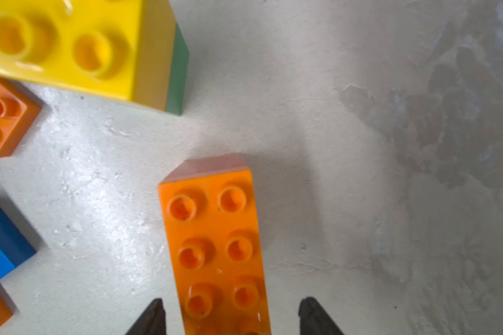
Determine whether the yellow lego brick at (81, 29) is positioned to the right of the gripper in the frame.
No
